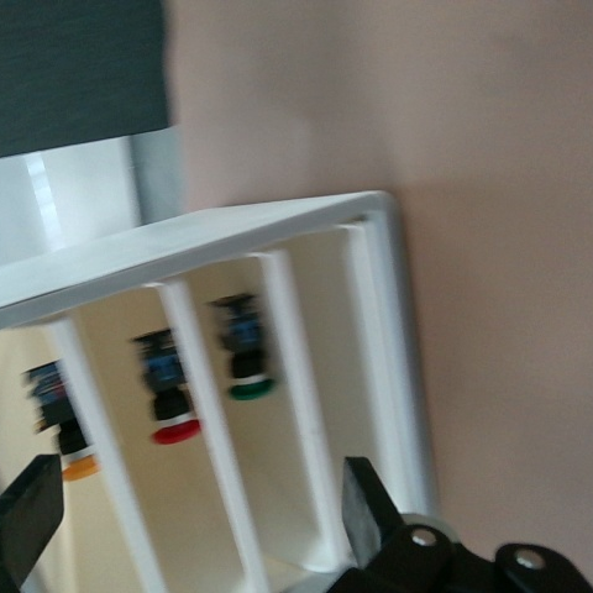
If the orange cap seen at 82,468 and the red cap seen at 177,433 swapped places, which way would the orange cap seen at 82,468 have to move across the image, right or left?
Right.
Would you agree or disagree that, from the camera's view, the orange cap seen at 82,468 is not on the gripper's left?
Disagree.
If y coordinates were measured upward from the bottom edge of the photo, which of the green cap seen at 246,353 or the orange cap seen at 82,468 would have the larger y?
The green cap.
